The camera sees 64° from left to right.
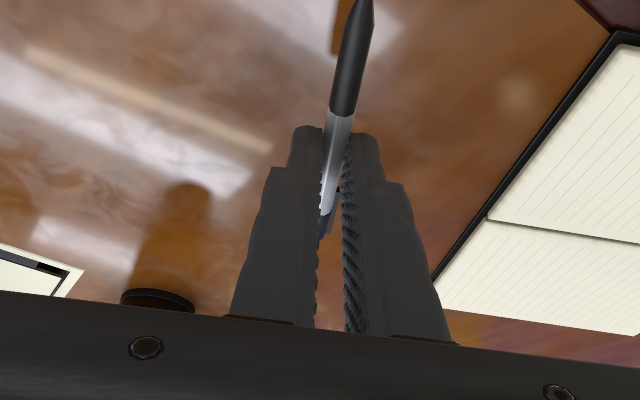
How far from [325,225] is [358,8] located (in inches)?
4.62

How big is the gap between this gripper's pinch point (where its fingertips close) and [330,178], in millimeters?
10

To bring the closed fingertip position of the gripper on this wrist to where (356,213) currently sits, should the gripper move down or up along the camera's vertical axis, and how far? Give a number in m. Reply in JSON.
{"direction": "down", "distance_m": 0.021}

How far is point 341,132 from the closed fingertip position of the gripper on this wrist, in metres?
0.02

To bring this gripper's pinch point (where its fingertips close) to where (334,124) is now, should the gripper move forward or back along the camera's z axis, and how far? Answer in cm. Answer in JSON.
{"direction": "back", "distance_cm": 2.0}

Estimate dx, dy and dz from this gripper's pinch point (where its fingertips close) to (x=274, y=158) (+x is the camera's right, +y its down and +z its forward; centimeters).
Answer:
(-3.3, -0.9, 11.6)

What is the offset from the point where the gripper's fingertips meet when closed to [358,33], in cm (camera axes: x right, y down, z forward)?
(0.7, -3.3, -5.3)

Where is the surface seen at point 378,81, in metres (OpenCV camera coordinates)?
(0.030, -0.061, 0.266)

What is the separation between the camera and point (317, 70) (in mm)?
263

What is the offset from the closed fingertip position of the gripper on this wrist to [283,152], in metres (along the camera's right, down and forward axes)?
(-0.027, -0.012, 0.111)

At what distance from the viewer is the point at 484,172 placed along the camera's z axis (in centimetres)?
31.7

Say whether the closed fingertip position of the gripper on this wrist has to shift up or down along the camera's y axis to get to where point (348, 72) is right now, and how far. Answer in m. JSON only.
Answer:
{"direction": "up", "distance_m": 0.024}

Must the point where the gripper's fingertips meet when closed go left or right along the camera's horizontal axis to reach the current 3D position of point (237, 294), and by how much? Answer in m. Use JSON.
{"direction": "left", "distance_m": 0.021}

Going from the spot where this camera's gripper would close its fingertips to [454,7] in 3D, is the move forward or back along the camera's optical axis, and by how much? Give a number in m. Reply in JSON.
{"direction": "forward", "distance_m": 0.020}

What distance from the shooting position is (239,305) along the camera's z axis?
9.8 cm

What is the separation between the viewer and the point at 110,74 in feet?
0.91

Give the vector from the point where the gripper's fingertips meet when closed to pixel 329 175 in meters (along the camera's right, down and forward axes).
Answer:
(-0.001, 0.007, 0.004)

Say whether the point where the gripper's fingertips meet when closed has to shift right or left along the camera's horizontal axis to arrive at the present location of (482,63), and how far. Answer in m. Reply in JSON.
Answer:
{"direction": "right", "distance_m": 0.074}
